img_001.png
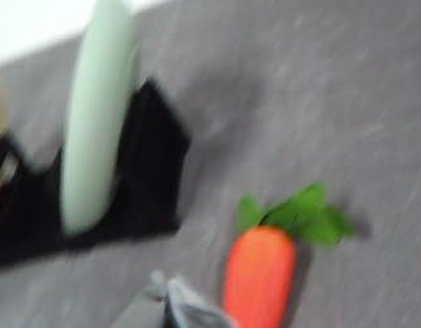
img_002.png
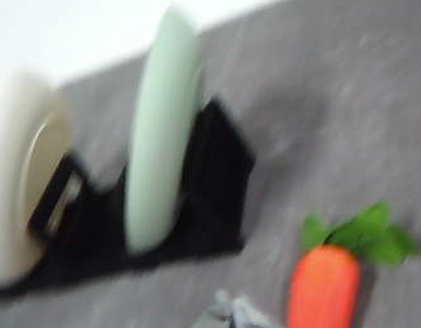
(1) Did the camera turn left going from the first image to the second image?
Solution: Yes.
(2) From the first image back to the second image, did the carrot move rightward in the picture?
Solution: Yes.
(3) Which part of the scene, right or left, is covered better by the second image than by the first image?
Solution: Left.
